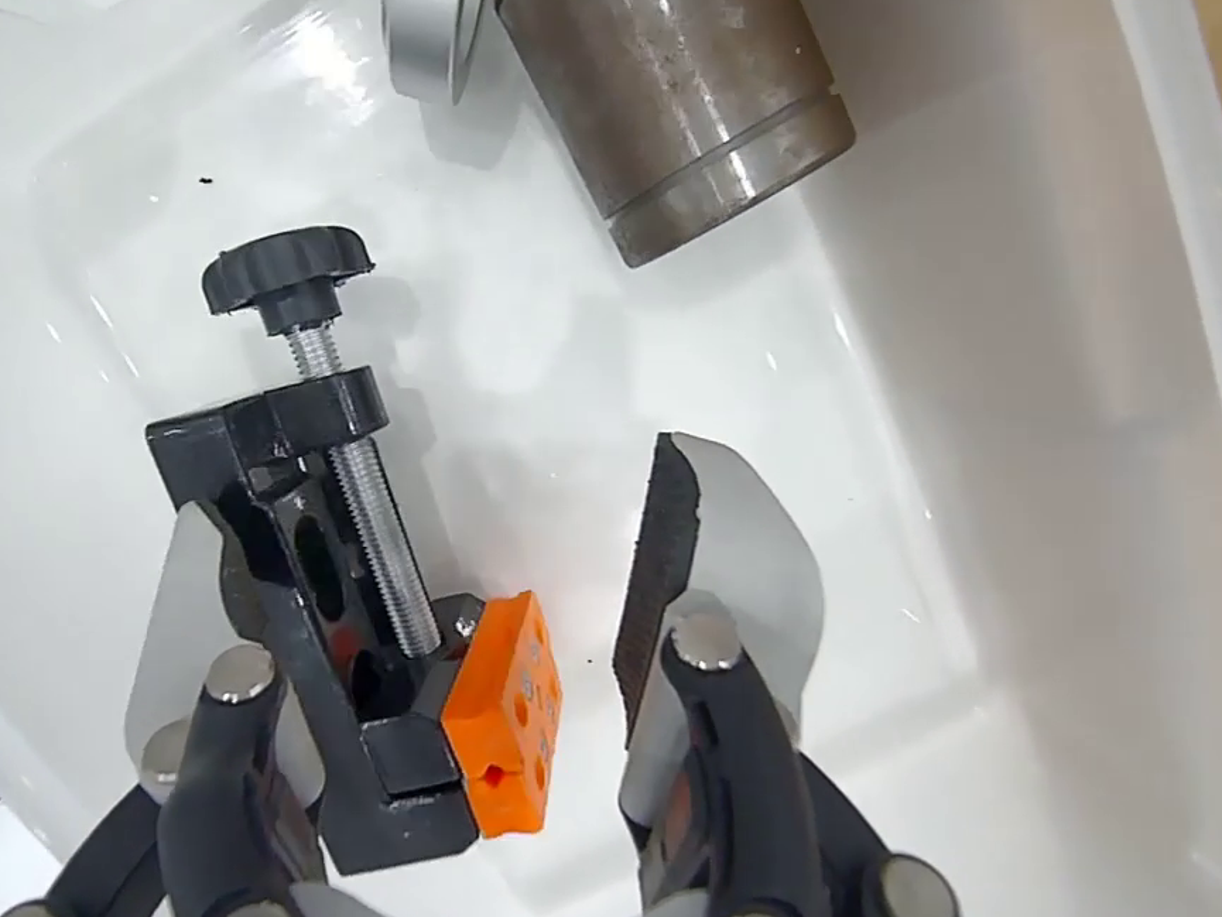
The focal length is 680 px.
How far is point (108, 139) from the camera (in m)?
0.161
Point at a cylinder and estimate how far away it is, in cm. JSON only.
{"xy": [650, 13], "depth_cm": 11.1}
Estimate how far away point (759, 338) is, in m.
0.173
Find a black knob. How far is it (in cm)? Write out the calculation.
Position in the image: (287, 273)
Endpoints: (277, 233), (300, 327)
Span in pixels = sqrt((300 - 277)^2 + (327 - 233)^2) = 97 px
True span ≈ 1.7 cm
Distance = focal length * true span / span in pixels = 680 * 1.7 / 97 = 11.9 cm
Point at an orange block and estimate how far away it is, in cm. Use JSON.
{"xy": [500, 718], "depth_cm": 13.3}
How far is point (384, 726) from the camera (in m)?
0.137
